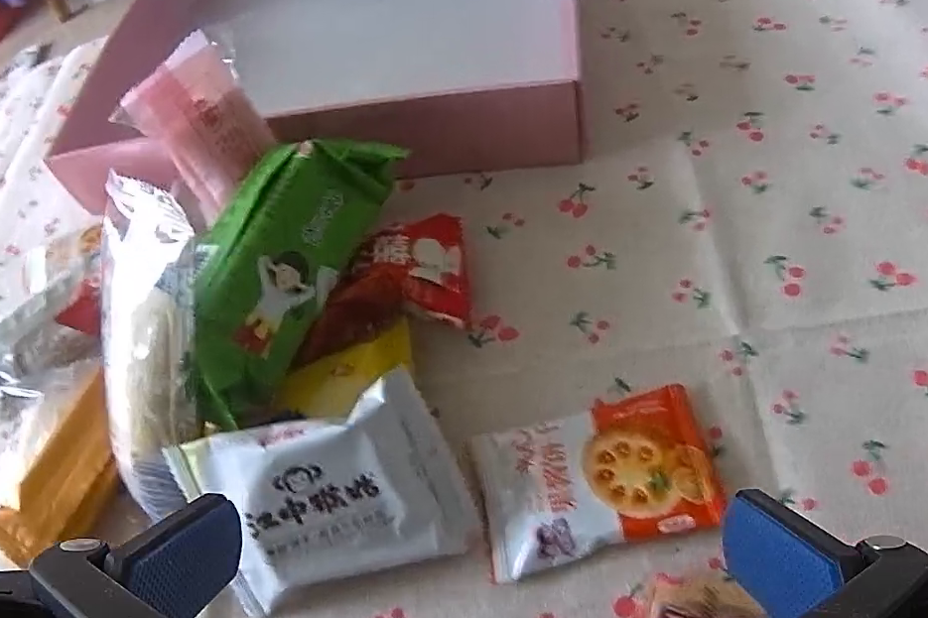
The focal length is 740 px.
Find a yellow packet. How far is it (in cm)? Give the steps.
Position in the image: (324, 390)
Opposite edges: (286, 410), (410, 348)
Apparent size = √((410 - 286)² + (410 - 348)²) = 139 px
Real size ≈ 4.7 cm
Distance = focal length · real size / apparent size = 740 · 4.7 / 139 = 25.0 cm
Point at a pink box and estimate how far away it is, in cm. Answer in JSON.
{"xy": [412, 18], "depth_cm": 37.7}
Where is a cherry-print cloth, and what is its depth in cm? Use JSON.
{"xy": [837, 211], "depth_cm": 26.3}
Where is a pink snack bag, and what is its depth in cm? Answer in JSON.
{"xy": [192, 103], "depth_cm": 24.0}
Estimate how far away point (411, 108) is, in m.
0.276
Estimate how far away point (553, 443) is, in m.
0.227
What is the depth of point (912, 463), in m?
0.207
